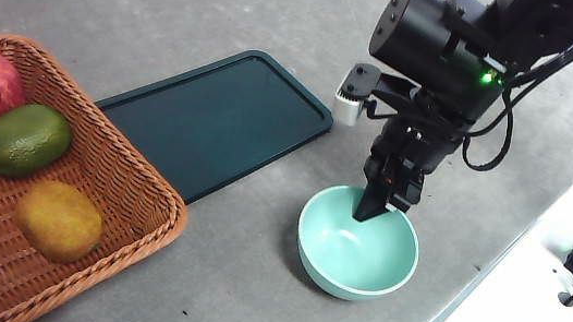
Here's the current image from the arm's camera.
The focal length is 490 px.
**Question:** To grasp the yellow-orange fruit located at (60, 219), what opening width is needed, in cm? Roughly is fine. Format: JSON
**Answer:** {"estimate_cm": 7}

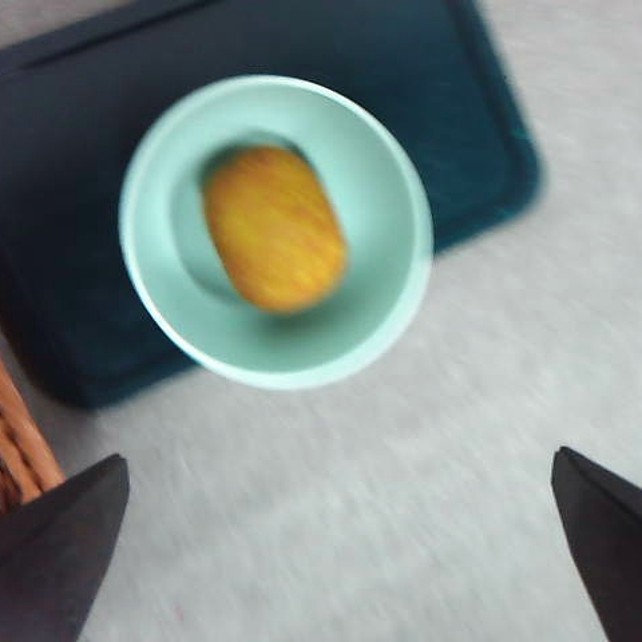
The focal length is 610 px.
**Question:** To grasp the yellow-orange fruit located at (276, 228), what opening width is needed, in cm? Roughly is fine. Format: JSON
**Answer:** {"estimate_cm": 5}

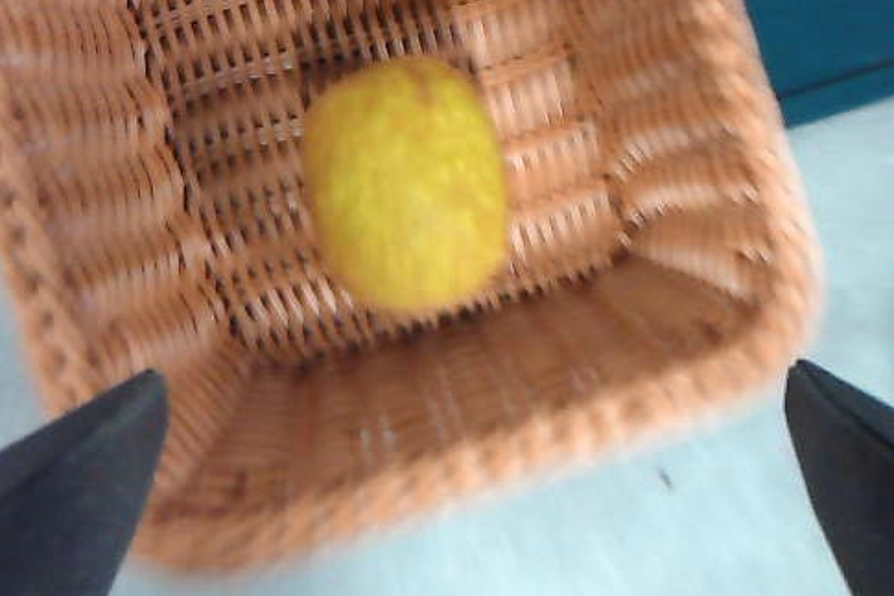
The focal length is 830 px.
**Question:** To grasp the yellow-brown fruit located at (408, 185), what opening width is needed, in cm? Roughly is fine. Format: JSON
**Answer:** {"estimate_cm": 5}

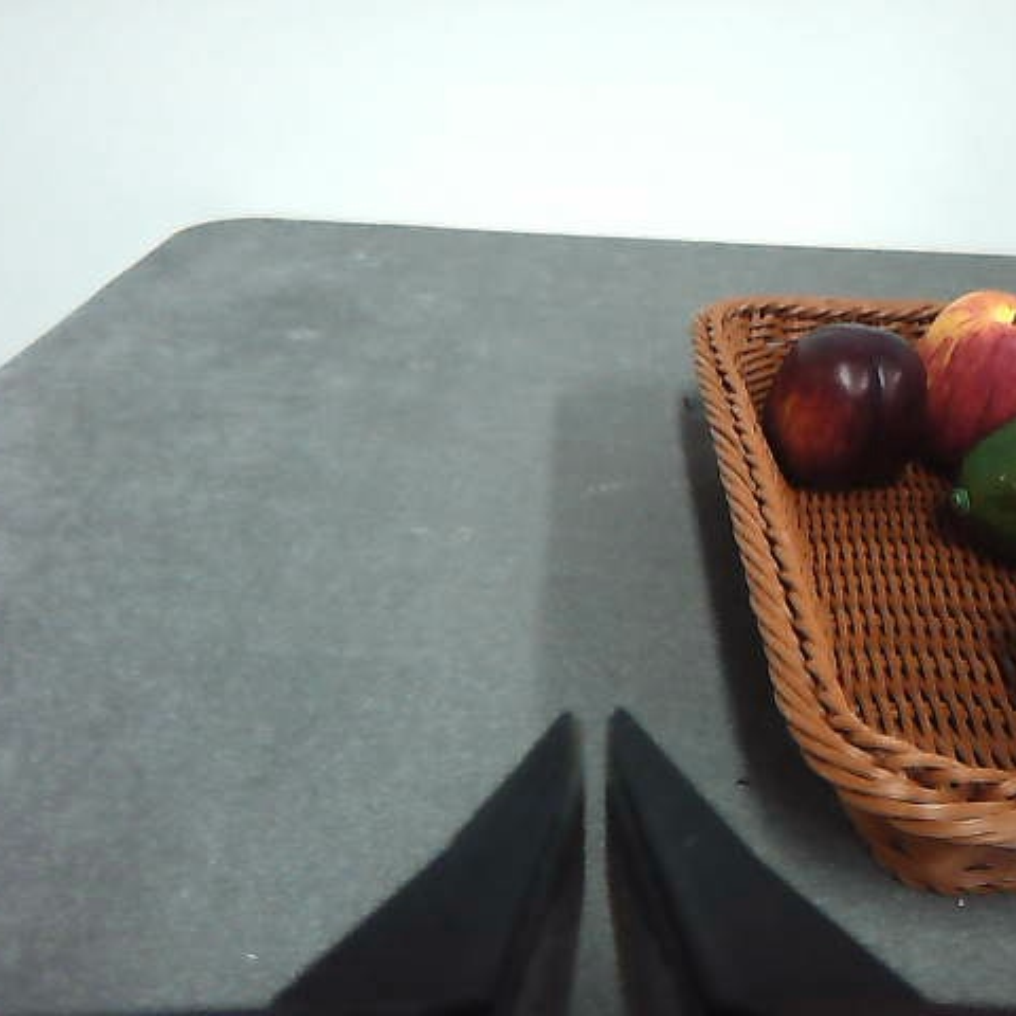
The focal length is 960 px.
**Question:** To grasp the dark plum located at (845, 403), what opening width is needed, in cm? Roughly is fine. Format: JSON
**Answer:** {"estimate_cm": 6}

